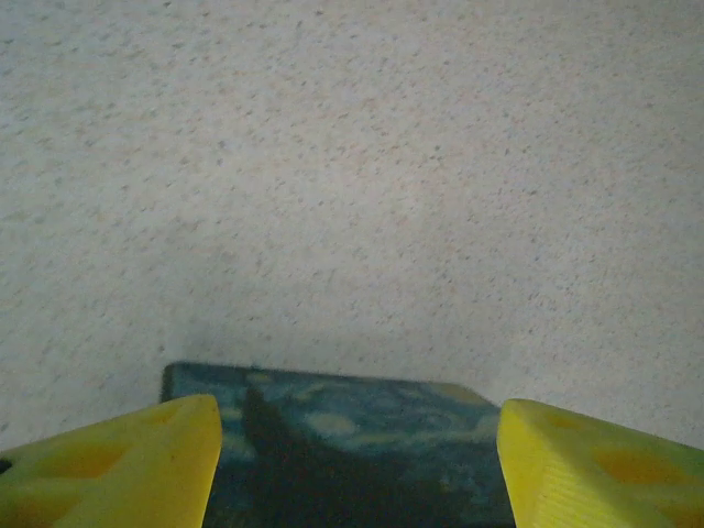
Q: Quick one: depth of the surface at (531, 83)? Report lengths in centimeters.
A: 38.2 cm
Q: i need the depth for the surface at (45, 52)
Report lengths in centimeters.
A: 24.8 cm
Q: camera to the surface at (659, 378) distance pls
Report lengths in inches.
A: 18.7 in
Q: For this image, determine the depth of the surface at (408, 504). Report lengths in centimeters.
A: 17.4 cm
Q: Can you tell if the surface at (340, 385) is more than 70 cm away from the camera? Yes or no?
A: no
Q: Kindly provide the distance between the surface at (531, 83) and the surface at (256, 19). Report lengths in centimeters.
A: 24.4 cm
